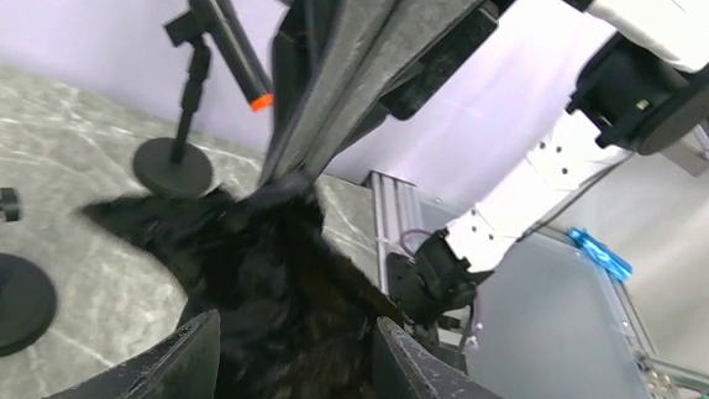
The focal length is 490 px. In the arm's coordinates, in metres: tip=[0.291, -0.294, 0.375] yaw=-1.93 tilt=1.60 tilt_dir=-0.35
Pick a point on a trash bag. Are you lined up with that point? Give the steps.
Trash bag: pixel (320, 383)
Where the gripper would land if it went straight down: (281, 349)
Offset right in the image ≈ 0.013 m
Offset up in the image ≈ -0.010 m
Image right, in the arm's axes = (cos(yaw), sin(yaw)) = (cos(-1.93), sin(-1.93)) = (-0.352, -0.936)
Image up, in the arm's axes = (-sin(yaw), cos(yaw)) = (0.936, -0.352)
Move = offset right * image right + offset up * image up = 0.013 * (-0.352, -0.936) + (-0.010) * (0.936, -0.352) = (-0.014, -0.009) m
Target = tip + move = (0.291, -0.294) + (-0.014, -0.009) = (0.277, -0.303) m
Length of the move = sqrt((-0.014)^2 + (-0.009)^2) = 0.017 m
Lined up (within 0.02 m)? 0.017 < 0.02, so yes
